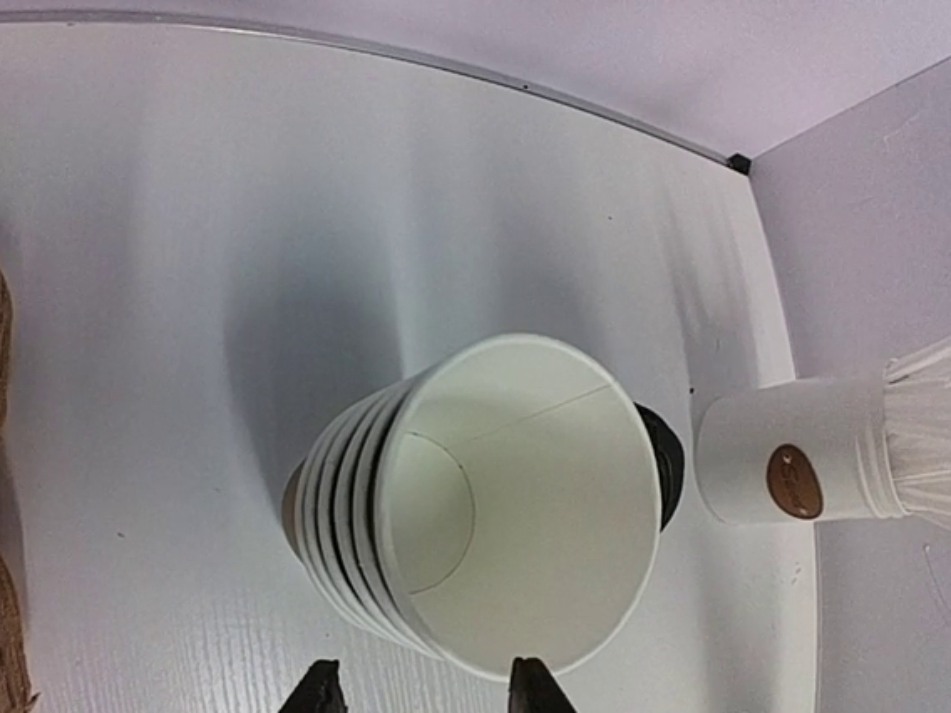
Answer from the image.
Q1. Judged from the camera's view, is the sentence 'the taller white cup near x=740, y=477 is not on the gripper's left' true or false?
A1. true

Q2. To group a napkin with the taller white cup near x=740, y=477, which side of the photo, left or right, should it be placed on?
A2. right

